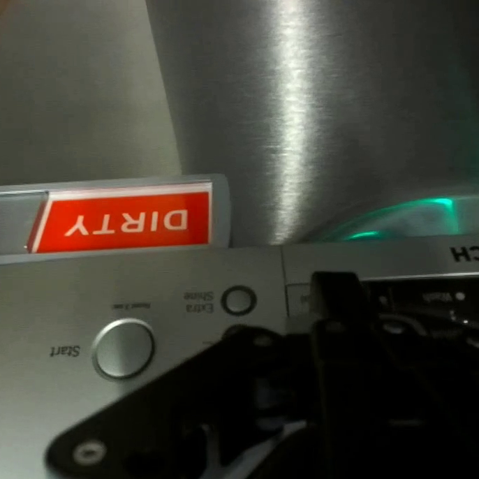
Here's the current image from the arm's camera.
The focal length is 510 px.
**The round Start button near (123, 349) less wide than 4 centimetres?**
yes

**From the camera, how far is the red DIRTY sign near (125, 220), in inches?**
roughly 9.2 inches

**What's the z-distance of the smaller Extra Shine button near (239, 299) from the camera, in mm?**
roughly 191 millimetres

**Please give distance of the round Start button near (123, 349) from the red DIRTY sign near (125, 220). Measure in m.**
roughly 0.072 metres

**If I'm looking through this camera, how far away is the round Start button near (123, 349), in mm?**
roughly 182 millimetres

